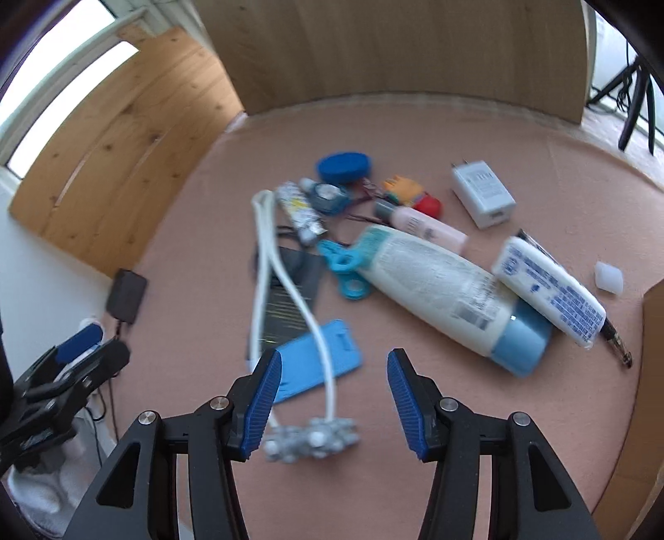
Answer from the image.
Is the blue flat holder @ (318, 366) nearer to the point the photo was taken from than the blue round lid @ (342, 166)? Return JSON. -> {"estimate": true}
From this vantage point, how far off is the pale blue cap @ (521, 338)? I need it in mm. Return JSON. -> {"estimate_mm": 113}
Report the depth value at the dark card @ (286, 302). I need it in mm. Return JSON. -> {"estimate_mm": 201}
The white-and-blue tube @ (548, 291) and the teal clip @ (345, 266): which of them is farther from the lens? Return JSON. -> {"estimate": "teal clip"}
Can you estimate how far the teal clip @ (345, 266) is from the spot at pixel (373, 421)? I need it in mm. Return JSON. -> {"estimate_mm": 106}
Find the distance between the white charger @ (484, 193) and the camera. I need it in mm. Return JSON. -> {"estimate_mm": 159}
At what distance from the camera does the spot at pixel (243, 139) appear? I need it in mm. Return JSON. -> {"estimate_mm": 341}
